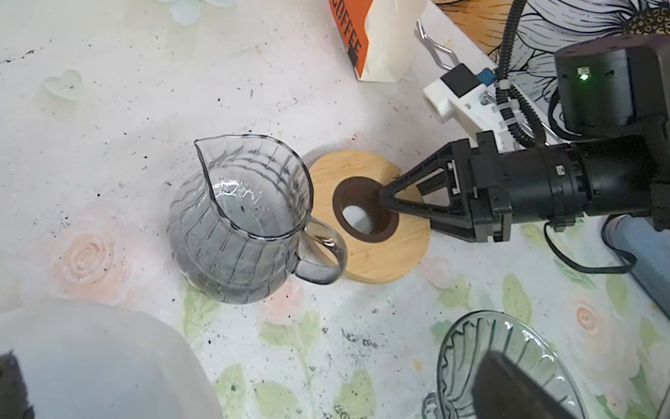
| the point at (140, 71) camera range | 42 cm |
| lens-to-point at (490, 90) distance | 44 cm |
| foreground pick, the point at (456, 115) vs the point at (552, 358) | The point at (552, 358) |
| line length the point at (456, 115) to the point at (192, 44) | 28 cm |
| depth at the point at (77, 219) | 34 cm |
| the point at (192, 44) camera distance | 46 cm |
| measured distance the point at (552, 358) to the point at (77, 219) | 36 cm |
